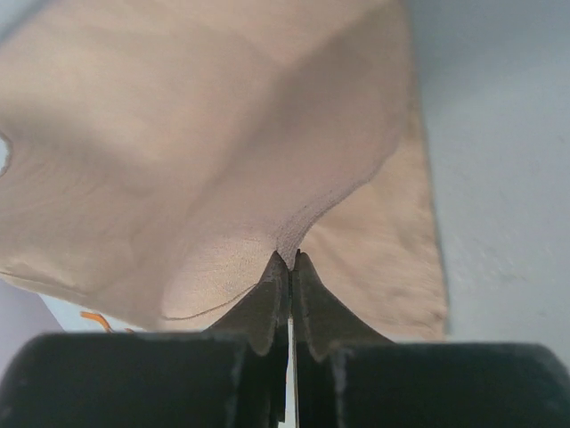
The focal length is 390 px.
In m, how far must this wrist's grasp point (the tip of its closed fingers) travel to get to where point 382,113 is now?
0.077

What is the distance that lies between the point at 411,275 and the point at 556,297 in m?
0.066

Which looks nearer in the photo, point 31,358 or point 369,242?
point 31,358

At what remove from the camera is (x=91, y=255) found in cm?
34.1

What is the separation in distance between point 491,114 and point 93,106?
0.294 m

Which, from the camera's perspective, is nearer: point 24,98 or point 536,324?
point 536,324

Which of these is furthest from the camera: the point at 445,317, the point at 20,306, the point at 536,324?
the point at 20,306

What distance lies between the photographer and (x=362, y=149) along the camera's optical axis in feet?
0.602

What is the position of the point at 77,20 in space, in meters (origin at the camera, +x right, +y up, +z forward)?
(-0.143, 0.133, 0.265)

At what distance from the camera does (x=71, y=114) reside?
1.112 ft

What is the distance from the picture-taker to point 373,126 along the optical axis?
0.175 metres

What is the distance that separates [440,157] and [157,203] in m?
0.224

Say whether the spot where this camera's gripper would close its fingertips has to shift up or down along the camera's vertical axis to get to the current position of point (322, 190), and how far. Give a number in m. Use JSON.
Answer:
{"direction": "up", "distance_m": 0.030}

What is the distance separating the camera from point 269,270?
119 millimetres

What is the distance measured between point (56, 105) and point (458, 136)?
341mm

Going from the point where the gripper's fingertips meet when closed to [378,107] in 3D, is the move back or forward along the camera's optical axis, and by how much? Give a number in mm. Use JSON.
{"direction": "forward", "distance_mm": 20}

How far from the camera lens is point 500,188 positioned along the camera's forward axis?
15.6cm

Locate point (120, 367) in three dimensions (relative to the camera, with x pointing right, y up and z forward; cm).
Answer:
(-1.3, -1.2, 3.1)

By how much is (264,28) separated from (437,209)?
0.387 feet

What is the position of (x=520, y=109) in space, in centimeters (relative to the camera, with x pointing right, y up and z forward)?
(8.7, 3.9, 13.9)

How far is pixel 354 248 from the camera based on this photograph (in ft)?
0.722

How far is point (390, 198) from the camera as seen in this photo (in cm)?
18.9

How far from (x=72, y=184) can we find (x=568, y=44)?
0.375m

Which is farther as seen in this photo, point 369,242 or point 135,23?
point 135,23

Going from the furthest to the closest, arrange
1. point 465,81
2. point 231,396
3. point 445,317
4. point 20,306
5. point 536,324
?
point 20,306 > point 445,317 > point 536,324 > point 465,81 > point 231,396

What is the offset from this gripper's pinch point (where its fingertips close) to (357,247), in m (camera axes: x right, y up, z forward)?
(0.039, -0.002, 0.069)

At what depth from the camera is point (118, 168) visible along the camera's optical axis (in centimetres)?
32.9
